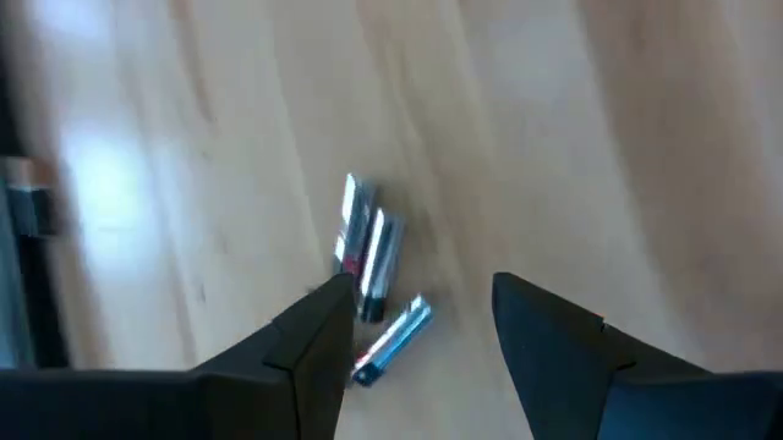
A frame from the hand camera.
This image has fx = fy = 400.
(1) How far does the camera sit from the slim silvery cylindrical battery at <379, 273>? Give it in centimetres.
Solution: 17.5 cm
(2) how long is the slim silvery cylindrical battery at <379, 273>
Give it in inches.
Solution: 1.9 in
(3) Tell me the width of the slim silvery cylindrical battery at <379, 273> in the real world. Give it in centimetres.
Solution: 1.4 cm
